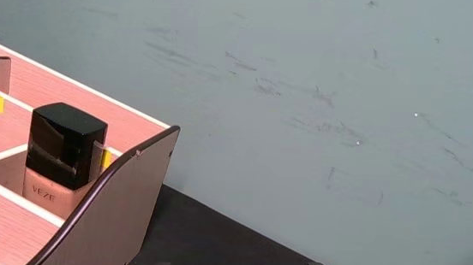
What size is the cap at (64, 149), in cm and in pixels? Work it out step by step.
True size ≈ 4.8 cm
Edges: (60, 183), (71, 107)
Size in pixels = √((71 − 60)² + (183 − 107)²) = 77 px
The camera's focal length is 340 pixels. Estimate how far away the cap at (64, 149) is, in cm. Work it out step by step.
Depth = focal length × true size / size in pixels = 340 × 4.8 / 77 = 21.2 cm
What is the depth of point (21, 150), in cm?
23.6
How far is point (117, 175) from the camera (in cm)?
19.9
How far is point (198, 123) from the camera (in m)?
0.425
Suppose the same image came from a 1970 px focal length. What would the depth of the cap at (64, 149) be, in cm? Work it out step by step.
Depth = focal length × true size / size in pixels = 1970 × 4.8 / 77 = 122.8 cm
